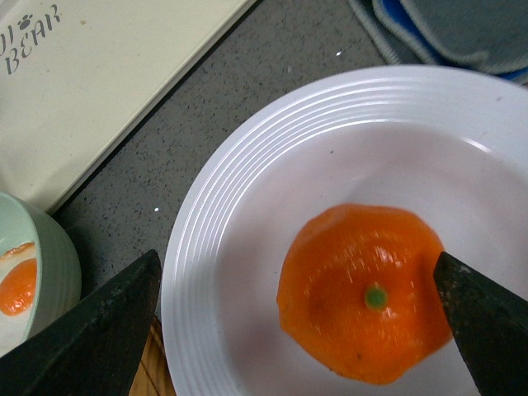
Q: how far is the fried egg located at (16, 285) off the gripper line vertically in the hand cam
(in cm) Format: JSON Positive means up.
A: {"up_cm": -9.8}
Q: Would the jaws have to travel up or down in the wrist-cam image to be aimed directly at the orange located at (362, 292)? Format: JSON
A: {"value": "down"}
Q: Could you tell me how far to the left or right the white plate located at (207, 248) is from the fingers, in cm? Format: JSON Positive means right.
A: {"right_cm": -4.2}
Q: Should the hand be moved left or right to match up with the orange located at (362, 292)? Format: JSON
A: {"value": "right"}
Q: What's the approach-axis offset to the white plate located at (207, 248) from the fingertips, in cm? Format: JSON
A: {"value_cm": 7.0}
Q: can u tell if the fried egg located at (16, 285) is left or right of gripper
Format: JSON
A: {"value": "left"}
